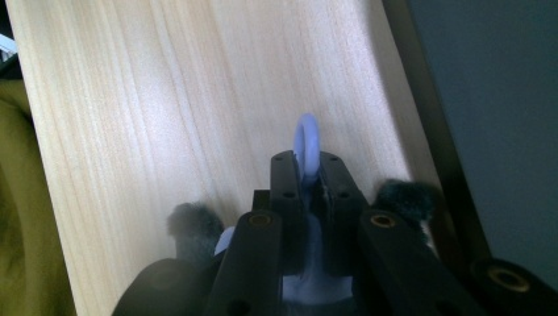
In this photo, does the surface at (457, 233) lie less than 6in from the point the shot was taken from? Yes
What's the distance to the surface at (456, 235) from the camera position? 101mm
